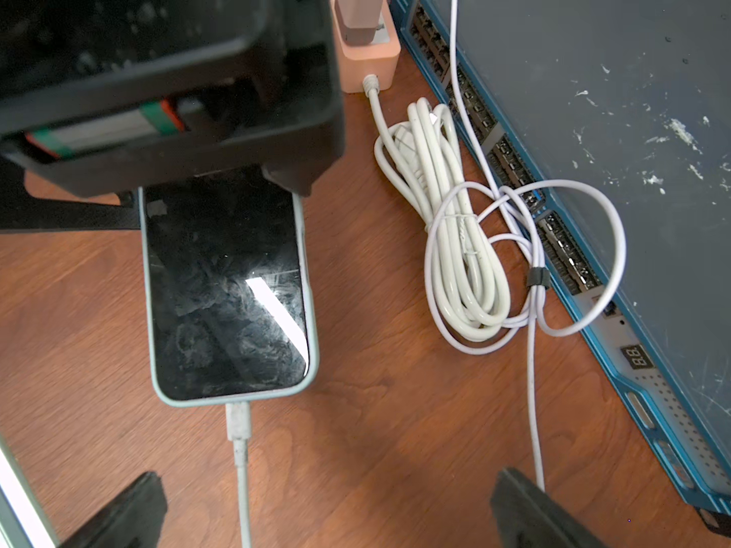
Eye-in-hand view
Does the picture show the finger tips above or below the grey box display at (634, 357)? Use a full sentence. The finger tips appear below the grey box display at (634, 357) in the picture.
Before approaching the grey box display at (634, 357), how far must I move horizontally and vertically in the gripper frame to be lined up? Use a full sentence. The in-plane displacement from the gripper axis to the grey box display at (634, 357) amounts to 20.2 centimeters right and 4.9 centimeters down.
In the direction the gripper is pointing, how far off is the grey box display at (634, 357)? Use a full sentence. Along the tool axis, the grey box display at (634, 357) sits beyond the tool tip by 13.1 centimeters.
